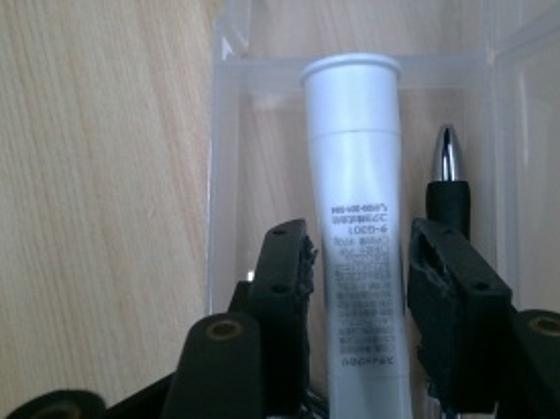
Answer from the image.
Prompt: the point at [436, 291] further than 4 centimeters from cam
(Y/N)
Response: Y.

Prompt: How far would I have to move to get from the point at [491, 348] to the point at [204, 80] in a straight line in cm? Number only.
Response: 11

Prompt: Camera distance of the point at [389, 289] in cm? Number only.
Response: 9

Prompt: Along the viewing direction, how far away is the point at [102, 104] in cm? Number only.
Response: 15

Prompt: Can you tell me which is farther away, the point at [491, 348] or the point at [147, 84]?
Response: point at [147, 84]

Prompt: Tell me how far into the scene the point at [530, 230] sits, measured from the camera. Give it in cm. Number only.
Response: 12

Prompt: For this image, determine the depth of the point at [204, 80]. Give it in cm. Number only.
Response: 14

